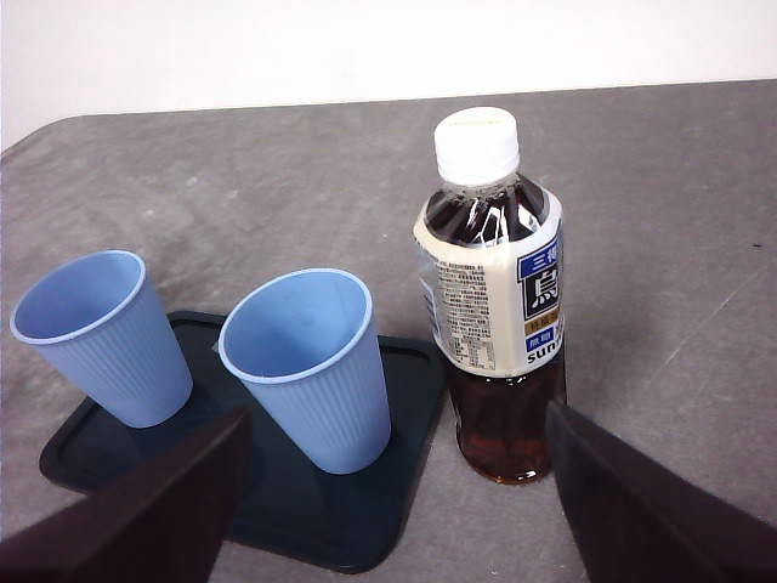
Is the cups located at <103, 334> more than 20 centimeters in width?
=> No.
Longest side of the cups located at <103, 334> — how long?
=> Around 11.9 centimeters.
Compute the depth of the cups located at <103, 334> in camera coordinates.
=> Around 31.7 centimeters.
